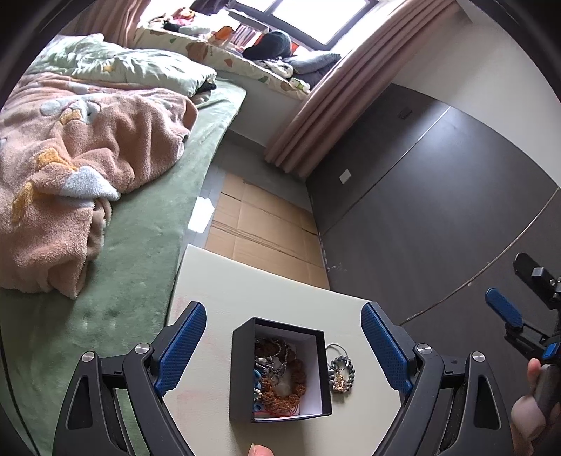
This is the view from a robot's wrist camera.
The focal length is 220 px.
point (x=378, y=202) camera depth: 105.6 centimeters
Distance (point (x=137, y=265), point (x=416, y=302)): 86.6 centimeters
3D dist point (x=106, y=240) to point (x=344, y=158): 155.7 centimeters
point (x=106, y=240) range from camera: 21.3 centimeters
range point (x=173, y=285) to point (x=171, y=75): 65.2 centimeters
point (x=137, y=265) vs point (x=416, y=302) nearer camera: point (x=137, y=265)
